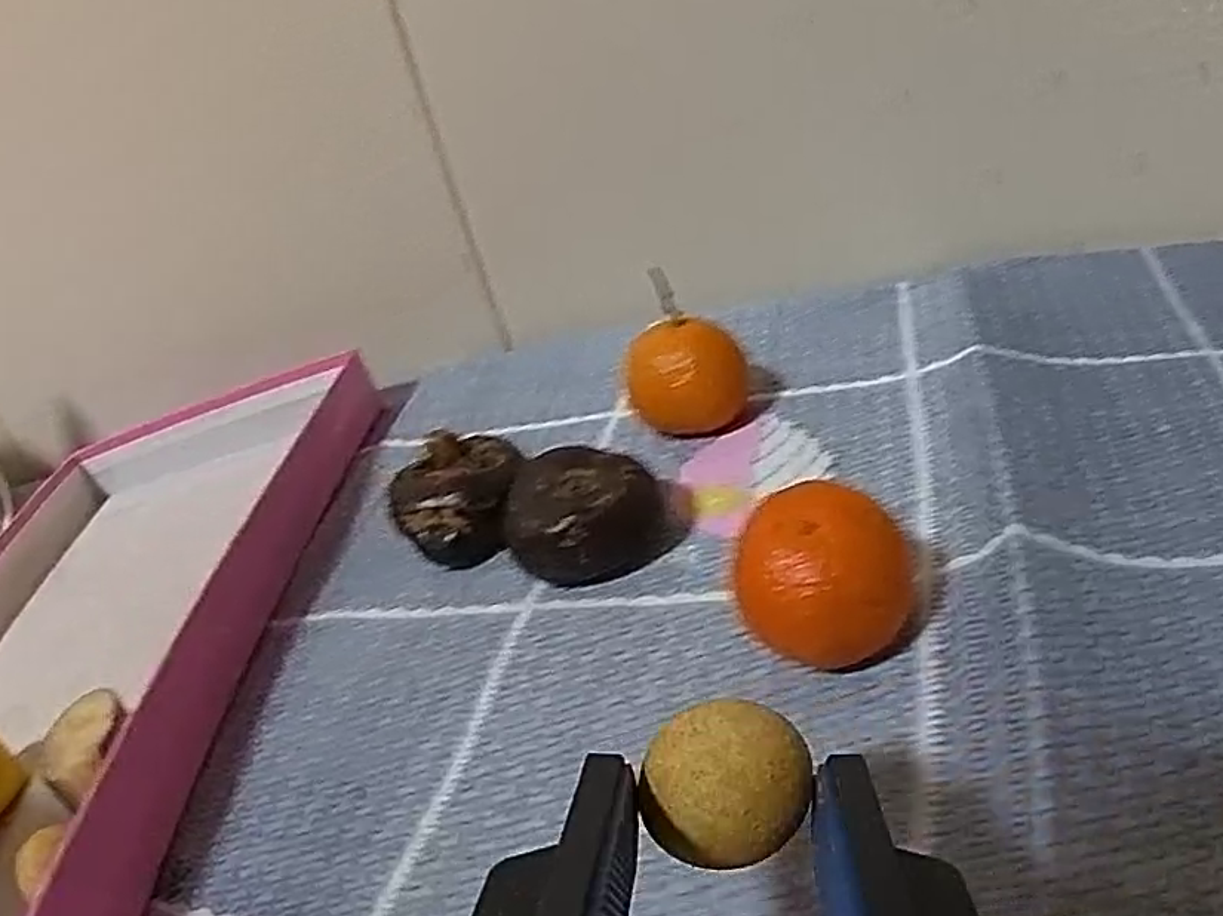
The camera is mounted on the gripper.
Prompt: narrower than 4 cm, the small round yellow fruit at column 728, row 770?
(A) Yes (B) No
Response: A

